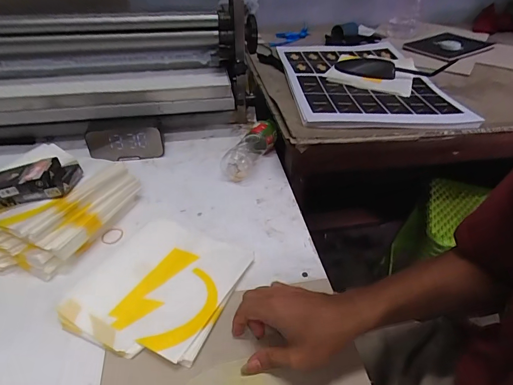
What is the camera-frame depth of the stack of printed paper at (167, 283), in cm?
46.1
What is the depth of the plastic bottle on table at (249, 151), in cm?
67.4
